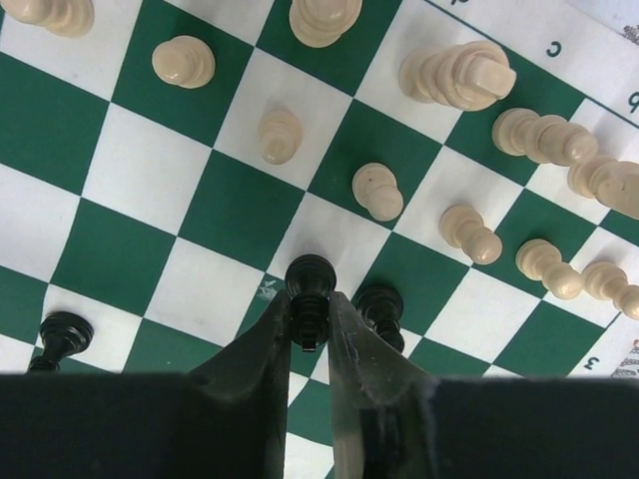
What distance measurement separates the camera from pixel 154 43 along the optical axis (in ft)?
0.457

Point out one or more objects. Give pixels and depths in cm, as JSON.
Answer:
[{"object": "chessboard", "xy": [26, 130], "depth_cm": 14.7}]

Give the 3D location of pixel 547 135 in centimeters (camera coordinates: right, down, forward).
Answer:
(6.7, -3.1, 12.7)

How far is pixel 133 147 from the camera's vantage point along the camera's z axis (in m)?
0.151

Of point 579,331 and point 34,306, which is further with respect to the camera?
point 579,331

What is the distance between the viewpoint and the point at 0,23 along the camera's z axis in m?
0.135

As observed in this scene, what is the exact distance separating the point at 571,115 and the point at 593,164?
0.063 feet

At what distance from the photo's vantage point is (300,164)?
15.7 centimetres

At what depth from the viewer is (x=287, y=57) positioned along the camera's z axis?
5.64 inches

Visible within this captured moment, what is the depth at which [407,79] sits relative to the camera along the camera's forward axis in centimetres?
14.3

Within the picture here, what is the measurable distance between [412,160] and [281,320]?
83 millimetres

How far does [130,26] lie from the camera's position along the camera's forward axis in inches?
5.40

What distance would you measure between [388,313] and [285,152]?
7.4 centimetres

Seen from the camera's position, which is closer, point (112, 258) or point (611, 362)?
point (112, 258)

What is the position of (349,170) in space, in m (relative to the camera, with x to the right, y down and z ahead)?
(0.011, -0.025, 0.158)

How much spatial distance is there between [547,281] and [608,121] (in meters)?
0.063

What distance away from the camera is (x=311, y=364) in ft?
0.613
